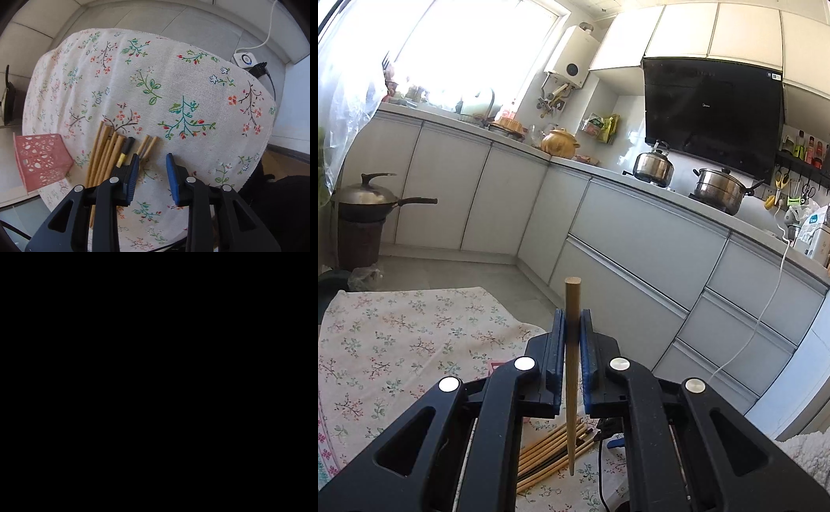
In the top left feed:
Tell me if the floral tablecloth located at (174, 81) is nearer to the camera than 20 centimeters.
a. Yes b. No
a
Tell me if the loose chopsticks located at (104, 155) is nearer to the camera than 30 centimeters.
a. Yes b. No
a
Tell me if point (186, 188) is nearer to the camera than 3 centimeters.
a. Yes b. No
b
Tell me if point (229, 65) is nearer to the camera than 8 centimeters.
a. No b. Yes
a
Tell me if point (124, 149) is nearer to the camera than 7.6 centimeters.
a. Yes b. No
b
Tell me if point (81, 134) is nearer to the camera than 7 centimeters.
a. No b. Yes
a
